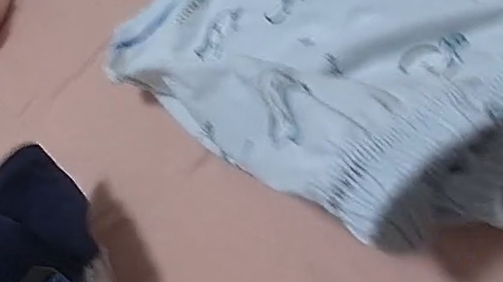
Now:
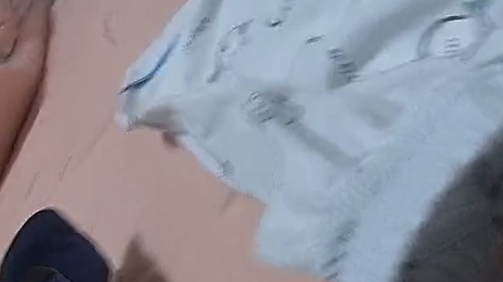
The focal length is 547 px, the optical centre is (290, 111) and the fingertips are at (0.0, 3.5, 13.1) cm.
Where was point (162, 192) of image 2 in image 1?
[135, 142]
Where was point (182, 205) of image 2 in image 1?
[155, 156]
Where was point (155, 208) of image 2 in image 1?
[127, 155]
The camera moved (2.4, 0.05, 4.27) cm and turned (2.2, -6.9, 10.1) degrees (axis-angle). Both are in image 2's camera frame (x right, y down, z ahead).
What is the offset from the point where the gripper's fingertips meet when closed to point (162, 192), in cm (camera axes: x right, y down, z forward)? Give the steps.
In image 1: (135, 142)
Lens distortion: small
With the camera's turn undone = (135, 142) rotated by (-2.2, 6.9, -10.1) degrees = (213, 182)
Shift in x = 213 − 162 = 51 px
Pixels from centre = 213 − 290 = -77 px
Depth = (focal length × move right − pixels from centre × move ahead) ÷ shift = (547 × 2.4 − (-77) × 4.27) ÷ 51 = (1312.8 − (-328.79)) ÷ 51 = 1641.59 ÷ 51 = 32.2 cm
Right of the camera ≈ -7.7 cm
Down from the camera ≈ 4.9 cm
From the fingertips = (right, down, depth) − fingertips = (-7.7, 4.9, 32.2) − (0.0, 3.5, 13.1) = (-7.7, 1.4, 19.1) cm
Is that point where the fingertips would close? no
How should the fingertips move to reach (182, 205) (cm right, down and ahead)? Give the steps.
In image 1: (155, 156)
Lens distortion: small
With the camera's turn undone = (155, 156) rotated by (-2.2, 6.9, -10.1) degrees = (234, 193)
Shift in x = 234 − 182 = 52 px
Pixels from centre = 234 − 290 = -56 px
Depth = (focal length × move right − pixels from centre × move ahead) ÷ shift = (547 × 2.4 − (-56) × 4.27) ÷ 52 = (1312.8 − (-239.12)) ÷ 52 = 1551.92 ÷ 52 = 29.8 cm
Right of the camera = (x − centre x) × depth ÷ focal length = (182 − 290) × 29.8 ÷ 547 = -5.9 cm
Down from the camera = (y − centre y) × depth ÷ focal length = (205 − 111) × 29.8 ÷ 547 = 5.1 cm
From the fingertips = (right, down, depth) − fingertips = (-5.9, 5.1, 29.8) − (0.0, 3.5, 13.1) = (-5.9, 1.6, 16.7) cm
Is that point where the fingertips would close? no
